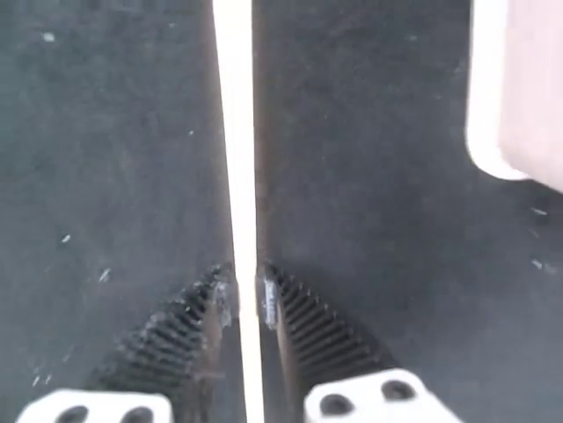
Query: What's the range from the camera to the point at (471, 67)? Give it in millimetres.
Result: 121 mm
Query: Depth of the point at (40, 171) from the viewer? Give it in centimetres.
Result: 11.9 cm
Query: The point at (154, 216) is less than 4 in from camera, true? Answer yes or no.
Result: no
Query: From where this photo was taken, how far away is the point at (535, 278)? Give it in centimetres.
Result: 16.0 cm
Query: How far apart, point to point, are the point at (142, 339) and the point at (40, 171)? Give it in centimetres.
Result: 6.4 cm
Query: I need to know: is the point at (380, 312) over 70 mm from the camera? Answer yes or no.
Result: yes
